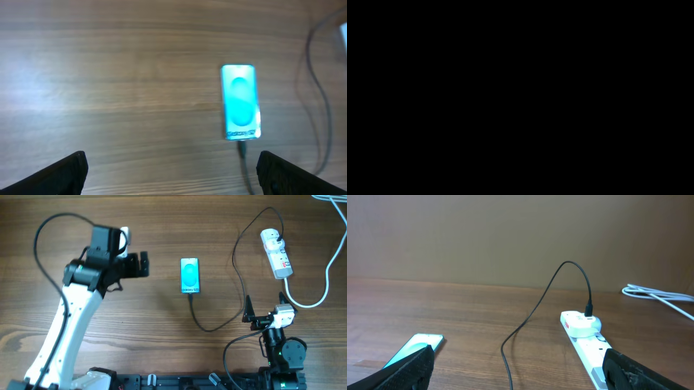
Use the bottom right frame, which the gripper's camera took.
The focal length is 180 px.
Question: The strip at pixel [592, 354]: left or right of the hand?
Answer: Right.

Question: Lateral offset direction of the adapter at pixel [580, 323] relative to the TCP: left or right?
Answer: Right.

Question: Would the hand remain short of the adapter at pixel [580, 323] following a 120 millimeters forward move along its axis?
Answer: Yes.

